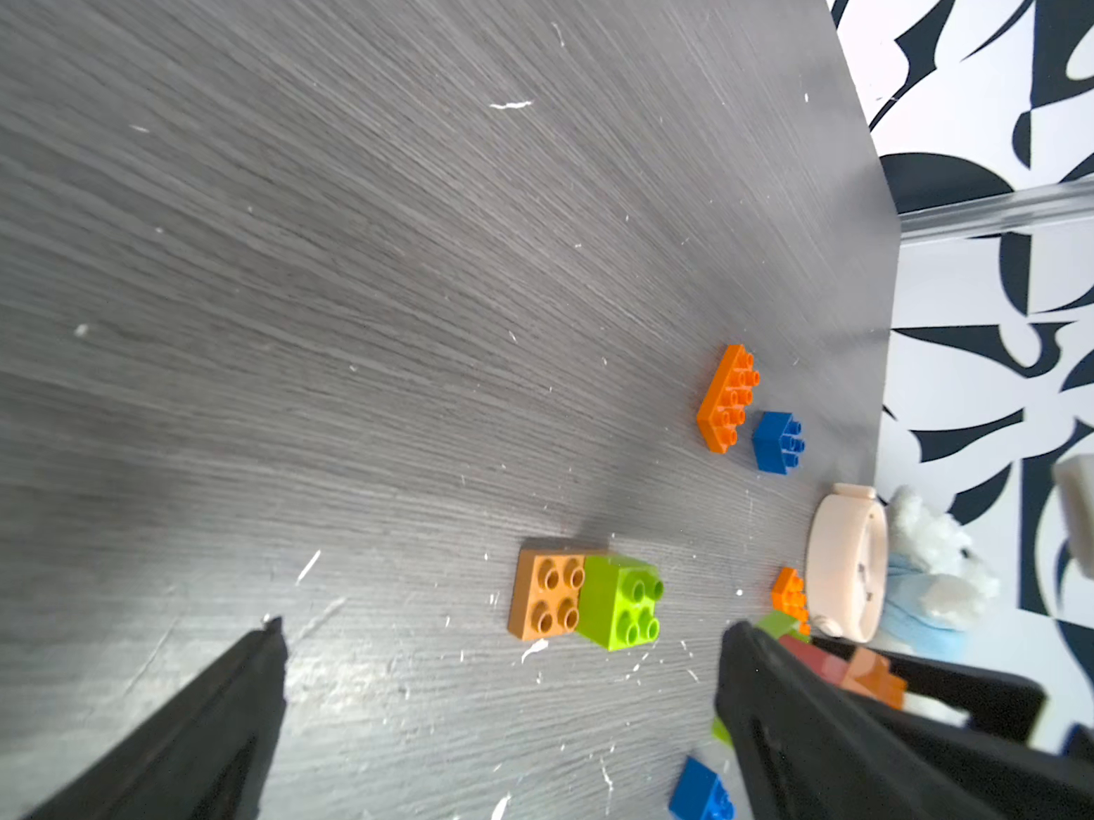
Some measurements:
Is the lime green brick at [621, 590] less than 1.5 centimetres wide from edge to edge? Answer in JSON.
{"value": false}

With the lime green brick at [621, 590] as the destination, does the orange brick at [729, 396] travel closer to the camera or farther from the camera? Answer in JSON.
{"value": "closer"}

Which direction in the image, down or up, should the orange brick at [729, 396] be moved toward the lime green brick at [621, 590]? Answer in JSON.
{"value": "down"}

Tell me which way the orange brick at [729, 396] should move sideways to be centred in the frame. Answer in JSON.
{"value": "left"}

